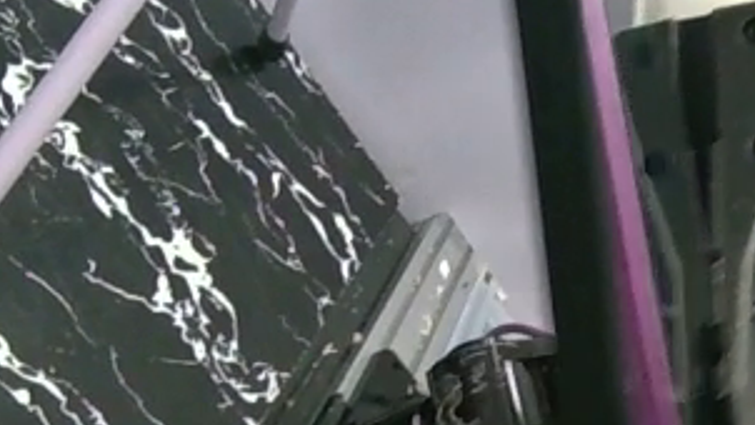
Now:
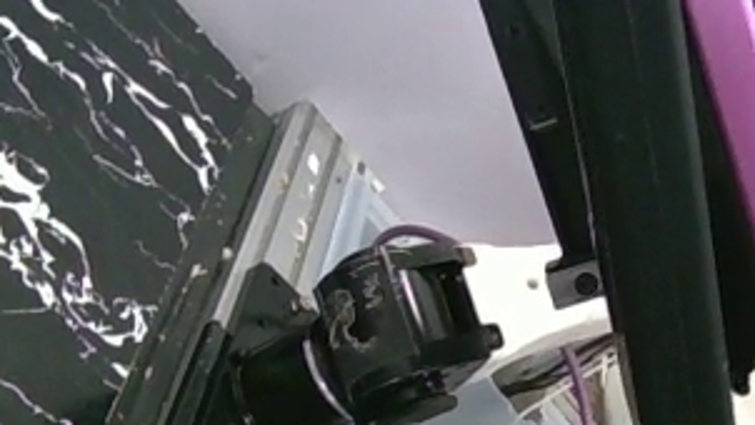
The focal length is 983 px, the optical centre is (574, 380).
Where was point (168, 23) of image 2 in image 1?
[333, 137]
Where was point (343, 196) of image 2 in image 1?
[467, 300]
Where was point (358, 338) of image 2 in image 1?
[463, 419]
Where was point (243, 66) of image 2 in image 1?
[393, 178]
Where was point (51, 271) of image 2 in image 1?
[206, 331]
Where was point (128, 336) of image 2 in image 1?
[262, 395]
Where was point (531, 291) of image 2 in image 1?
hidden
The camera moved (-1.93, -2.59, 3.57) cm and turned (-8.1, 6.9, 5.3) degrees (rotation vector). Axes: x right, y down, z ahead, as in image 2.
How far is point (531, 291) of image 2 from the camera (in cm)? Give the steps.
In image 1: hidden, so can't triangulate
Depth ≈ 52.0 cm
